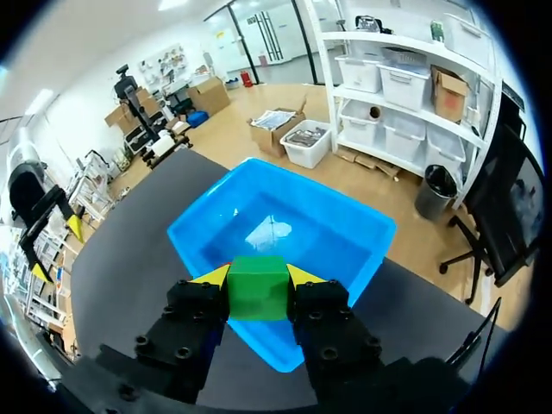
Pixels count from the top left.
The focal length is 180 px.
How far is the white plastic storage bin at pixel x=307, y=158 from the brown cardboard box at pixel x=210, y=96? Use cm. 219.2 cm
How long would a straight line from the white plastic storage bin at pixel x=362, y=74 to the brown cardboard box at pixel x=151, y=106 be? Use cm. 327.4 cm
